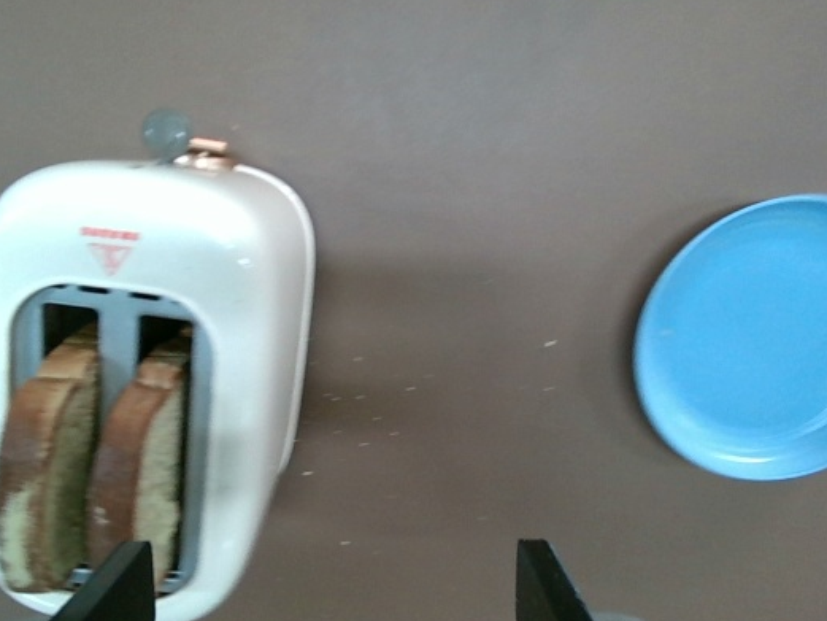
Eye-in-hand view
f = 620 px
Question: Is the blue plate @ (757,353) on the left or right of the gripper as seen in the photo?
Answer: Right.

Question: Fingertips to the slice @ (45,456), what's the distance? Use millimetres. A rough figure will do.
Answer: Approximately 136 mm.

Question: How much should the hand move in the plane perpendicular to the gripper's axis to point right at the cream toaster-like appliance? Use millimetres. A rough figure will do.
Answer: Left 92 mm, then up 80 mm.

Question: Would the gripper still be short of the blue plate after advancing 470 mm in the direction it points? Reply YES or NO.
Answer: NO.

